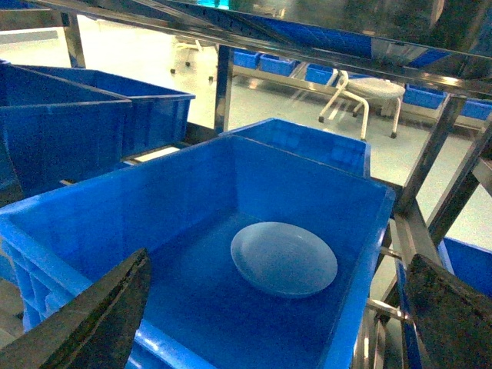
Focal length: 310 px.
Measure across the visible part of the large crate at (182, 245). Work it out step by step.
Actual size ≈ 33.9 cm
Edge pixels: (19, 202), (368, 294)
Size in the image = √((368 − 19)² + (294 − 202)²) = 361 px
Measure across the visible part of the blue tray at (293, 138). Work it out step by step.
Actual size ≈ 32.2 cm
Edge pixels: (249, 125), (370, 161)
Size in the image = √((370 − 249)² + (161 − 125)²) = 126 px
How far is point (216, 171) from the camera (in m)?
0.597
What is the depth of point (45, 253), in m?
0.247
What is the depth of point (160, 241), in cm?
51.5
